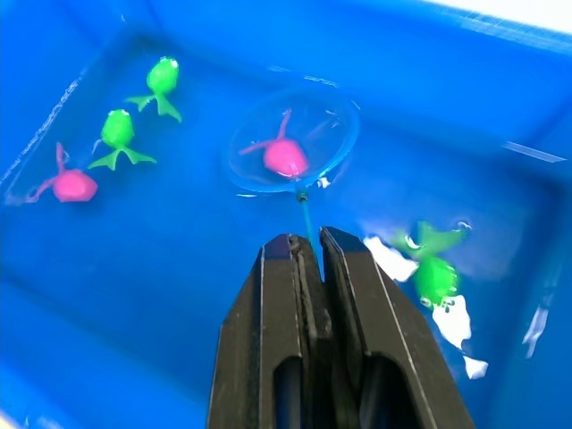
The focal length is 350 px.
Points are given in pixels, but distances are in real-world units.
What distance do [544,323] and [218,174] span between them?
16.3 centimetres

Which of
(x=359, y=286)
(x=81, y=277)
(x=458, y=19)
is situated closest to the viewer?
(x=359, y=286)

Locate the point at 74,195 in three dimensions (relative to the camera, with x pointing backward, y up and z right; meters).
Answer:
(-0.188, 0.009, -0.115)

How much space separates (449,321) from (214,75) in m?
0.184

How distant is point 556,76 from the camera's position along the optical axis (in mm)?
132

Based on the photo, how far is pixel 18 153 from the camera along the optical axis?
0.207 m

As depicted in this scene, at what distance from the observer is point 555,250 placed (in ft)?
0.492

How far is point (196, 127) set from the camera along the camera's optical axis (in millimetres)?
202

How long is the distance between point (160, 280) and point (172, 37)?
0.148m

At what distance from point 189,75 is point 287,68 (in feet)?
0.217

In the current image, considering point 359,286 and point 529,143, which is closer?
point 359,286

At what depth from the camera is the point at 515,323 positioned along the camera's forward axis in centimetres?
14.6

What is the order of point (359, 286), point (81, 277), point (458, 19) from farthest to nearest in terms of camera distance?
point (81, 277) → point (458, 19) → point (359, 286)

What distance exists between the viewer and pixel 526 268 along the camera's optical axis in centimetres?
15.2

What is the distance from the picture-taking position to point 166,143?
0.664ft

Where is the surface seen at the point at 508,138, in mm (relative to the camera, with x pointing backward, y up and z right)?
(-165, 35, 106)

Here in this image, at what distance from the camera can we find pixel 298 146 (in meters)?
0.181

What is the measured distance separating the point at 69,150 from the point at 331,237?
7.77 inches

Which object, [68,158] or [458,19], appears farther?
[68,158]

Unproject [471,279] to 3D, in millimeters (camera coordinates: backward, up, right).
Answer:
(-155, -30, 82)

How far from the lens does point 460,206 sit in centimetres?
16.6

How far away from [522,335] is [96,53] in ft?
0.921

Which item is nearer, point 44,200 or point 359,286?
point 359,286
